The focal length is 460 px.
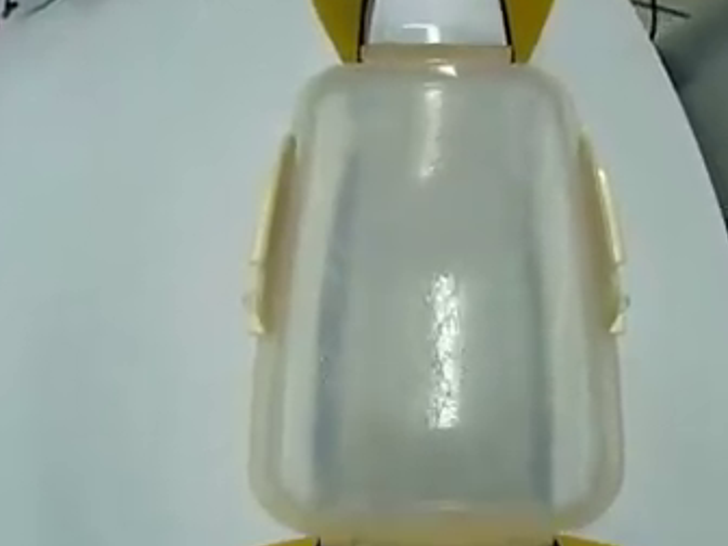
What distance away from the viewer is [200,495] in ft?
0.67

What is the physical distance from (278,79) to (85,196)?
0.555 feet

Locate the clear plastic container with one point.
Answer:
(436, 313)

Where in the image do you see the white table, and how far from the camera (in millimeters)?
[79,367], 243 millimeters

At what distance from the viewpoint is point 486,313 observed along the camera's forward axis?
17.6 centimetres

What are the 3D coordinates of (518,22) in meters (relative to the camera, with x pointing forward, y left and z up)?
(0.160, -0.057, 0.105)

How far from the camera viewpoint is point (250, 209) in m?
0.27

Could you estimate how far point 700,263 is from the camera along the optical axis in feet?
0.73

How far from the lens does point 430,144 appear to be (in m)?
0.20

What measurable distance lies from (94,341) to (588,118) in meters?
0.35

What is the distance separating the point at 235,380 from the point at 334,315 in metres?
0.08

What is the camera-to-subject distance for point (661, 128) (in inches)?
10.65

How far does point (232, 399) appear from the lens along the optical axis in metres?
0.22

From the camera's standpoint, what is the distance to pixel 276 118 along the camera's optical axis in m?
0.30

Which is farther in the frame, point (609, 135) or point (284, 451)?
point (609, 135)

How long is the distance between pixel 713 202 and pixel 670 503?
201 millimetres

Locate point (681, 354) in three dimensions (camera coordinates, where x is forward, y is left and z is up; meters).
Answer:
(0.202, -0.170, -0.041)

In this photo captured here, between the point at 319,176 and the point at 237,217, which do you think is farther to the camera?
the point at 237,217

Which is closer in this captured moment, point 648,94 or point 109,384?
point 109,384
